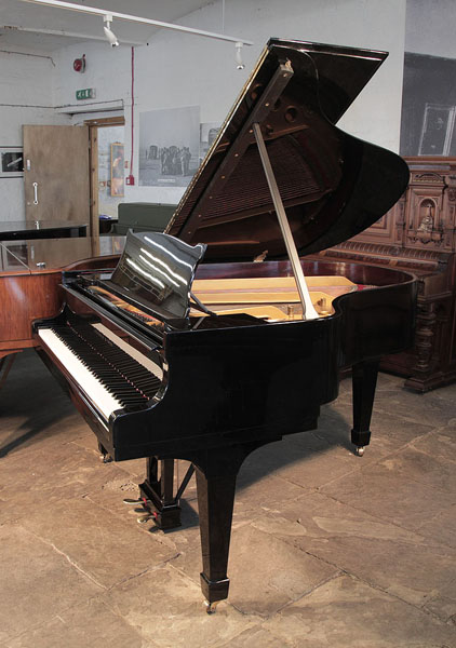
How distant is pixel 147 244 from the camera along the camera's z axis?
2650mm

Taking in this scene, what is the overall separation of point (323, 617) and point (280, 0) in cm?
586

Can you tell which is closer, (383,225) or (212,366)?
(212,366)

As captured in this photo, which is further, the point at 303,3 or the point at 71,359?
the point at 303,3

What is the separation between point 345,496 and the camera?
3.17 m

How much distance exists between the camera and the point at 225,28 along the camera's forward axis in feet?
23.5

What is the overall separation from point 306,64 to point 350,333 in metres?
1.08

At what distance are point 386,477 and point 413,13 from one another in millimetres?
3832

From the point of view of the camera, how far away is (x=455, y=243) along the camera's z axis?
15.1 ft

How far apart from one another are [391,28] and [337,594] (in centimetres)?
472

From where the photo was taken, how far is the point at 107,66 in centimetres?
901

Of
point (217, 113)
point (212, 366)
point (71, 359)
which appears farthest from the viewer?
point (217, 113)

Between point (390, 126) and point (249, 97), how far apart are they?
3.66 m

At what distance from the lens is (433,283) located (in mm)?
4566

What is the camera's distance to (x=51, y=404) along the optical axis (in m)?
4.31

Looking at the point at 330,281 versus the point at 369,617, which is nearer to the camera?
the point at 369,617

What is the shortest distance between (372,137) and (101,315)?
13.3 feet

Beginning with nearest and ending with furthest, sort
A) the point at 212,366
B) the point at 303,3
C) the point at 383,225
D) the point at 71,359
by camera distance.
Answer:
the point at 212,366 < the point at 71,359 < the point at 383,225 < the point at 303,3

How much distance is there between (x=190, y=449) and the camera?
80.3 inches

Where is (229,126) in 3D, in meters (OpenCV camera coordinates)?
(0.01, -0.74, 2.51)

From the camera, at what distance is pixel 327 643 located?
7.01ft

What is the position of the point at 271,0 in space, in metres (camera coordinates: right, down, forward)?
(0.43, -3.16, 6.57)

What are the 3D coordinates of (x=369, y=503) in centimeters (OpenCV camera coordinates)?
(65, 83, 310)
